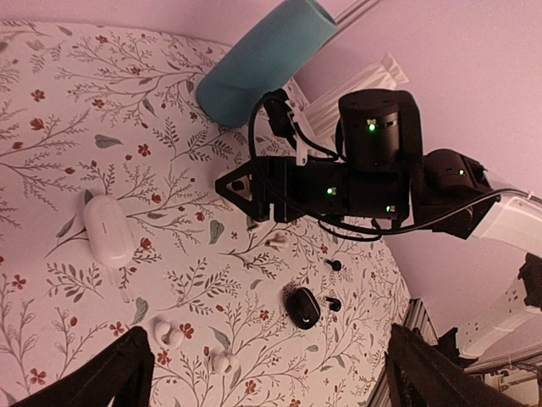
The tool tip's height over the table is 18.0 cm.
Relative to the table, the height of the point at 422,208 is 20.5 cm.
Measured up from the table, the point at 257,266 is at 0.0 cm.
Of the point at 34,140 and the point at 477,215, the point at 34,140 is lower.
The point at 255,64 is 11.1 cm above the table.
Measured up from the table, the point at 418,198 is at 20.5 cm.
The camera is 25.9 cm above the table.
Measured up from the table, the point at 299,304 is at 1.9 cm.
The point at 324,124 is 4.9 cm above the table.
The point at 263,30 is 14.8 cm above the table.
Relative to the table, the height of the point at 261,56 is 12.5 cm.
